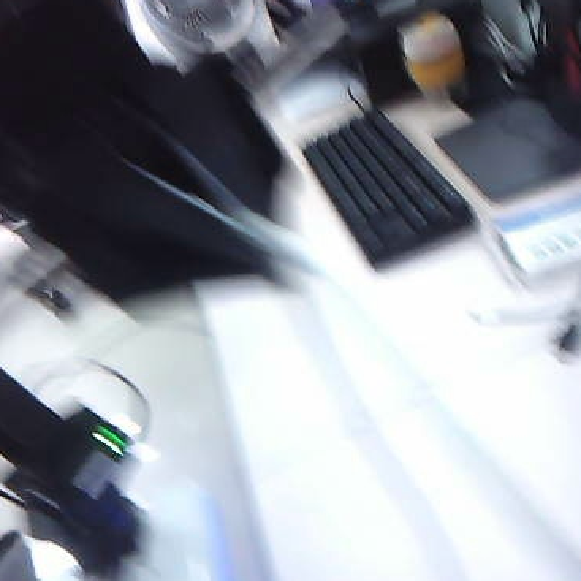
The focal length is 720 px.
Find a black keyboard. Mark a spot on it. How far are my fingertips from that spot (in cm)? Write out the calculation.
Where the fingertips would meet: at (318, 537), depth ~ 9.6 cm
Black keyboard: at (396, 205), depth ~ 87.9 cm
Ahead = object depth - fingertip depth = 87.9 - 9.6 = 78.3 cm
Right of the fingertips ~ 2.2 cm
Down from the fingertips ~ -10.1 cm
Total distance = sqrt(ahead**2 + right**2 + down**2) = sqrt(78.3**2 + 2.2**2 + (-10.1)**2) = 79.0 cm
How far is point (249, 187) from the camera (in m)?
0.21
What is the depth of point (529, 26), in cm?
101.4
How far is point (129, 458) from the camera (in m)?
0.56
